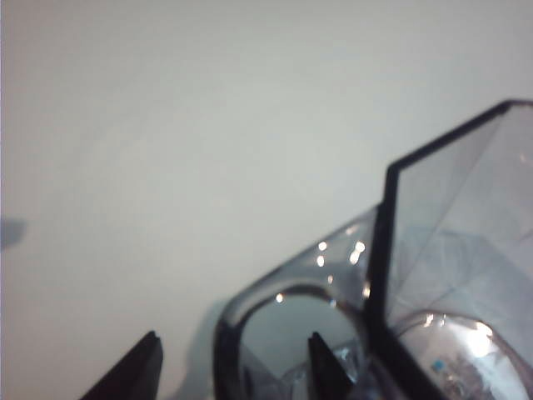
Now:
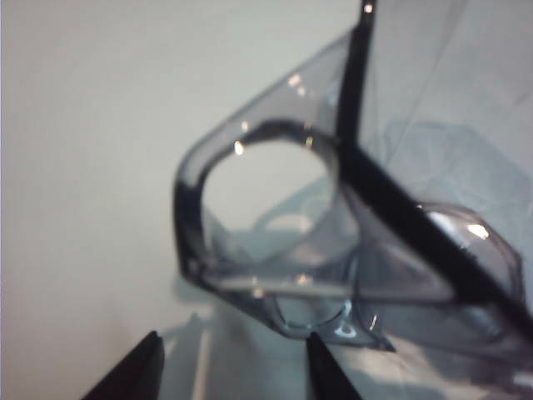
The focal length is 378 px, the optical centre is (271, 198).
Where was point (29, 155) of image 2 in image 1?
[64, 233]
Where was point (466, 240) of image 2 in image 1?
[481, 350]
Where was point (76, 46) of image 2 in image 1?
[117, 133]
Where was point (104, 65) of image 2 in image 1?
[141, 152]
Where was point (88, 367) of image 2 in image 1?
out of view
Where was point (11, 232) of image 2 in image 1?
[38, 310]
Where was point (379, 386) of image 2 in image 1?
out of view
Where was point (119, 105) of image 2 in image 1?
[152, 190]
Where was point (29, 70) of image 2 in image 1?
[72, 152]
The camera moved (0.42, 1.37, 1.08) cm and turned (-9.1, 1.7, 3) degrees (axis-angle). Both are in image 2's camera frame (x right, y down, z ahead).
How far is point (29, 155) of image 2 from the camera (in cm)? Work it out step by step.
In image 1: (64, 233)
Lens distortion: small
Corrected for the turn = (64, 233) rotated by (9.1, -1.7, -3) degrees = (51, 184)
Shift in y = 184 − 155 = 29 px
Pixels from centre = 184 − 198 = -14 px
Depth = (focal length × move down − pixels from centre × move ahead) / shift = (378 × 1.37 − (-14) × 1.08) / 29 = (517.86 − (-15.12)) / 29 = 532.98 / 29 = 18.4 cm
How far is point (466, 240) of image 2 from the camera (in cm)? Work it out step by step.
In image 1: (481, 350)
Lens distortion: small
Corrected for the turn = (481, 350) rotated by (9.1, -1.7, -3) degrees = (463, 272)
Shift in y = 272 − 240 = 32 px
Pixels from centre = 272 − 198 = 74 px
Depth = (focal length × move down − pixels from centre × move ahead) / shift = (378 × 1.37 − 74 × 1.08) / 32 = (517.86 − 79.92) / 32 = 437.94 / 32 = 13.7 cm
